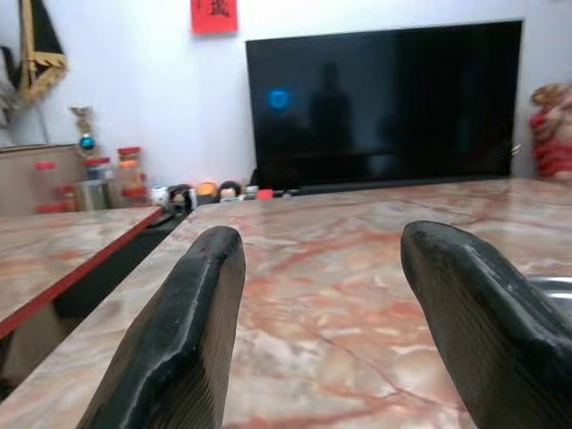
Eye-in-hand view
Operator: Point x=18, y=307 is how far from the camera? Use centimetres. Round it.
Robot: 43 cm
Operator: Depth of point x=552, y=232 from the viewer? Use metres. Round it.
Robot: 0.51 m
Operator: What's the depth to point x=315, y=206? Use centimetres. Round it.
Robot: 80 cm
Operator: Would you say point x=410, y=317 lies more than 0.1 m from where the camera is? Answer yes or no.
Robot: yes
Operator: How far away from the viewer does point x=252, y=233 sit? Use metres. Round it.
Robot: 0.63 m
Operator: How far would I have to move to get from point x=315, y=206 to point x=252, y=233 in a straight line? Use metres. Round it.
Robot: 0.21 m
